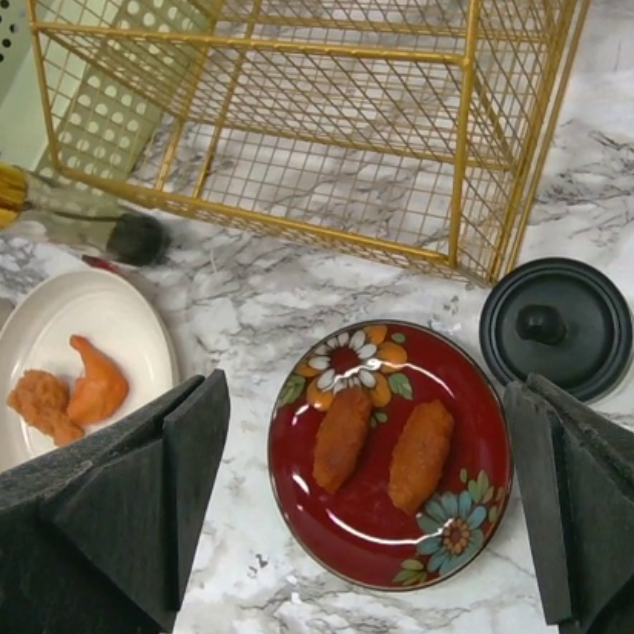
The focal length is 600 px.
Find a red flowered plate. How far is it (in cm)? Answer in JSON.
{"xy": [383, 548], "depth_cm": 36.2}
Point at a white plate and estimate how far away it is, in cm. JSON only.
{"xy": [97, 304], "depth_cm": 48.2}
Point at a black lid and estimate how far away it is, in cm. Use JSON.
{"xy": [558, 323], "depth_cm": 21.4}
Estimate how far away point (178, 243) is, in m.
0.468
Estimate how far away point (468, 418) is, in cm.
34.9
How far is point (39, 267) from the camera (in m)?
0.526
